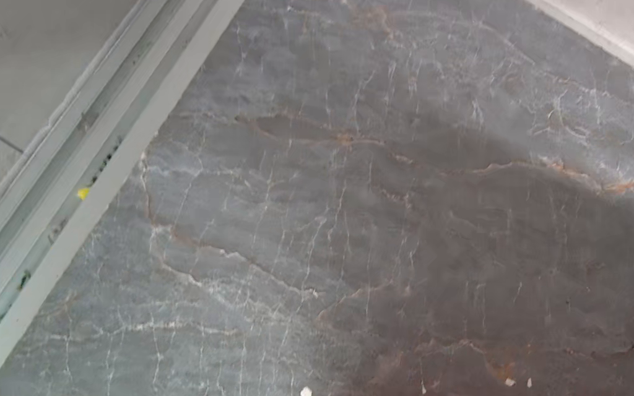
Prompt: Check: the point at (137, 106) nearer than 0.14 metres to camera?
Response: no

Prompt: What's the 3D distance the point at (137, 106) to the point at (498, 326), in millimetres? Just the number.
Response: 274

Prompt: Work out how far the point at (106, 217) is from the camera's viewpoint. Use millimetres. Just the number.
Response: 282

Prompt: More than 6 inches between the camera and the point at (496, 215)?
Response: yes

